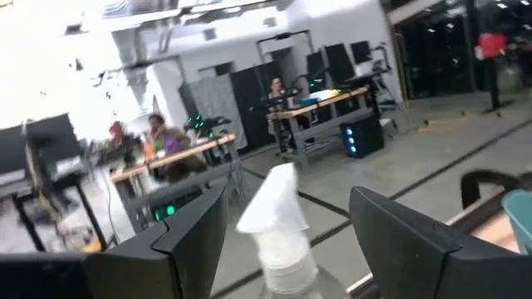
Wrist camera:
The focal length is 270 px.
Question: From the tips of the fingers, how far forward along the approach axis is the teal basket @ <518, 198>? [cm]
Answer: 17 centimeters forward.

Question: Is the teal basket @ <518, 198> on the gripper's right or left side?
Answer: Right!

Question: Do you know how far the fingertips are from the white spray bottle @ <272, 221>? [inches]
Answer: Looks like 2 inches.

